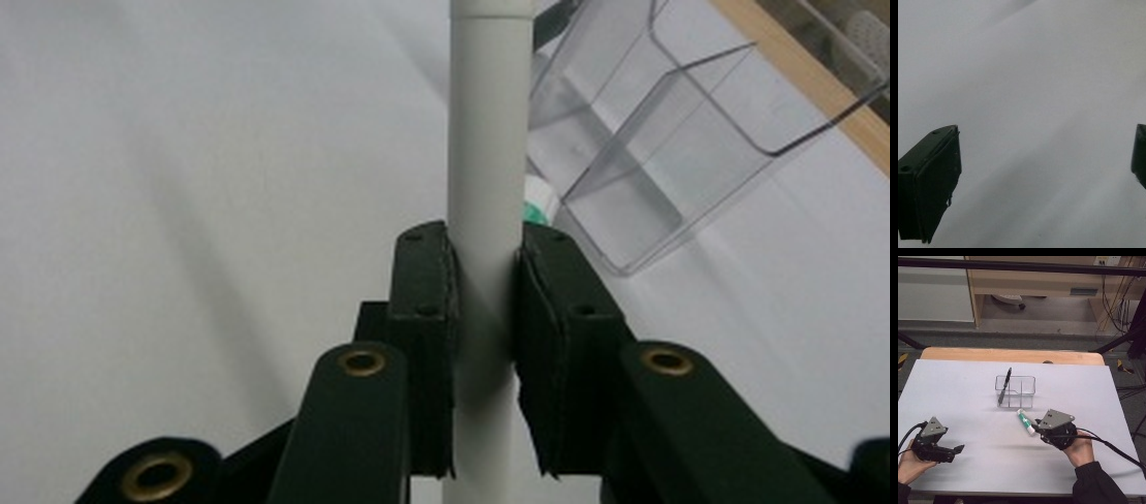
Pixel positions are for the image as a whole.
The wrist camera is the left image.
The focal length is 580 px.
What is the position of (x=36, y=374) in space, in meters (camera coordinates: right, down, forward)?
(-0.119, 0.036, 0.166)

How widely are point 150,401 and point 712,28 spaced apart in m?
0.24

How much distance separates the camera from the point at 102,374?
0.563 feet

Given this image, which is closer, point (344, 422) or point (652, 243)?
point (344, 422)

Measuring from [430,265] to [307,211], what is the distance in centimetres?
14.5

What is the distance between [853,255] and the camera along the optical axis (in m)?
0.31

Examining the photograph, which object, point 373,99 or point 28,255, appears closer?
point 28,255

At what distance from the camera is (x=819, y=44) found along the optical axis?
0.671 feet

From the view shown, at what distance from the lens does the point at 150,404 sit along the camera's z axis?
172mm

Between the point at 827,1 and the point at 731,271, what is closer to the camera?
the point at 731,271

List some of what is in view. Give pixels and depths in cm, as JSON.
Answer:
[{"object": "white pen", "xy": [488, 180], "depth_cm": 8.3}]

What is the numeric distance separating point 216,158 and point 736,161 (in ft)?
0.61

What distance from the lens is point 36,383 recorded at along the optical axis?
0.17 meters

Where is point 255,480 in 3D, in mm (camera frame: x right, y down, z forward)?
(-21, 25, 63)

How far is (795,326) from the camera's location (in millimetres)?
268

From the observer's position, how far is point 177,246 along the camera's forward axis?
0.20 m

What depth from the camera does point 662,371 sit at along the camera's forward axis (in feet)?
0.22

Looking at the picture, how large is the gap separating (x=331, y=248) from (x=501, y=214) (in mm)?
139
